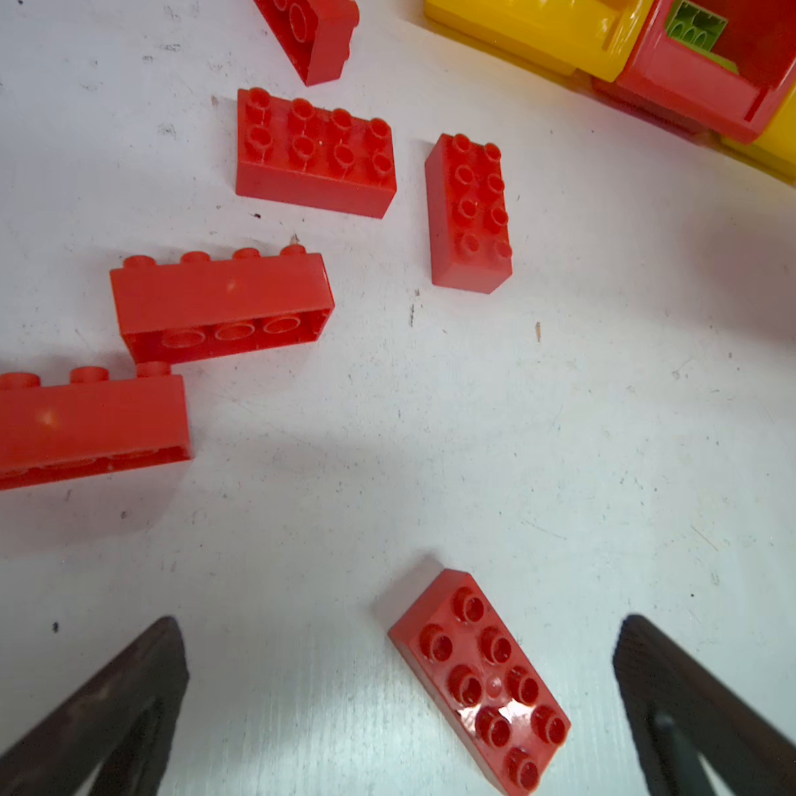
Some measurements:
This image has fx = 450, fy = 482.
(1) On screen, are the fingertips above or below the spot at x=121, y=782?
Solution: The fingertips appear above the spot at x=121, y=782 in the 2D image.
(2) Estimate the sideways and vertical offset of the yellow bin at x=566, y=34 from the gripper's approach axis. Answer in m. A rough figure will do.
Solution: It's 0.09 m right and 0.14 m up.
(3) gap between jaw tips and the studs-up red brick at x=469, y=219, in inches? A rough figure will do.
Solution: About 6 in straight-line.
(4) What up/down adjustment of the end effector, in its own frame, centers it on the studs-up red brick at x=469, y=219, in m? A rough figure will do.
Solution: It's 0.06 m up in the gripper's frame.
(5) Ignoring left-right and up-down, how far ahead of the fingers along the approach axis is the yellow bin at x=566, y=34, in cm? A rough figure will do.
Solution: Something like 23 cm.
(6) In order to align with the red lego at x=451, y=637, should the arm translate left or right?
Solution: Right for the red lego at x=451, y=637.
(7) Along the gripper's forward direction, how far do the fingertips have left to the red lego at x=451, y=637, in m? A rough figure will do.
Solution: 0.04 m ahead.
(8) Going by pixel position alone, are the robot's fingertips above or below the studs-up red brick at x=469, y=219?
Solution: In the camera image, the robot's fingertips are below the studs-up red brick at x=469, y=219.
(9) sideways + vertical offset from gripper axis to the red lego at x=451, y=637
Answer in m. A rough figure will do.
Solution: It's 0.02 m right and 0.05 m down in the gripper's frame.
